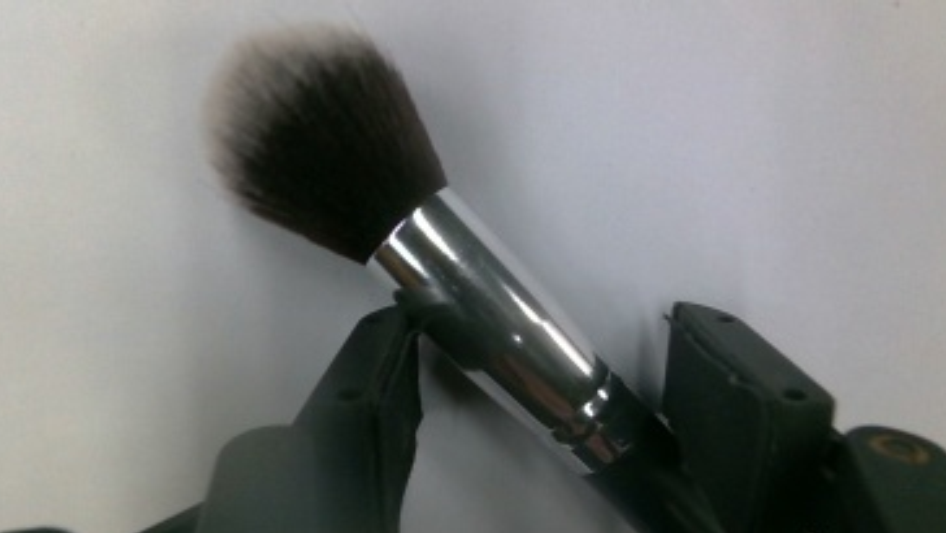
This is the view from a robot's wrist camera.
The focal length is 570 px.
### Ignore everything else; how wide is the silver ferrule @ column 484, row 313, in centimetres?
Approximately 1.5 cm

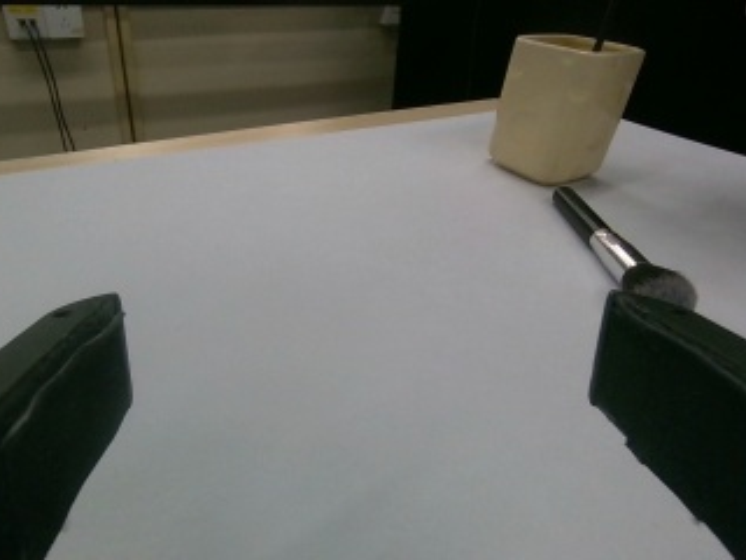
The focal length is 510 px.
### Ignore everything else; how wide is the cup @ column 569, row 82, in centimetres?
Approximately 9.7 cm

